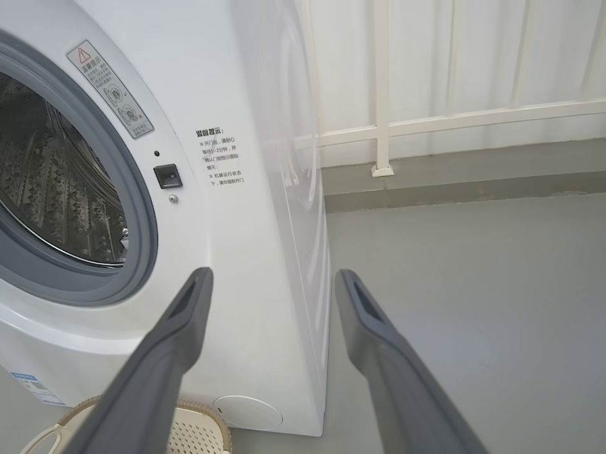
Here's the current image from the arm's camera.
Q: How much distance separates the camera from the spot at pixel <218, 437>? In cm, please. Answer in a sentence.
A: The range from the camera to the spot at pixel <218, 437> is 40.5 centimeters.
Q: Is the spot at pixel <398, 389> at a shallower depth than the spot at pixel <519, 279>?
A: yep
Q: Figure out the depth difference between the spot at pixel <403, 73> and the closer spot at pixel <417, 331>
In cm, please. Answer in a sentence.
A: How much farther the spot at pixel <403, 73> is than the spot at pixel <417, 331> from the camera: 29.8 centimeters.
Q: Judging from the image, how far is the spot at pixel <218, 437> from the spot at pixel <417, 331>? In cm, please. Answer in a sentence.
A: The distance from the spot at pixel <218, 437> to the spot at pixel <417, 331> is 41.0 centimeters.
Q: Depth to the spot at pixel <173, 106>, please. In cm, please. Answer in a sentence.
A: The spot at pixel <173, 106> is at a depth of 21.4 centimeters.
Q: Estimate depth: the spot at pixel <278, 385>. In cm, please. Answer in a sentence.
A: Relative to the camera, the spot at pixel <278, 385> sits at a depth of 39.3 centimeters.
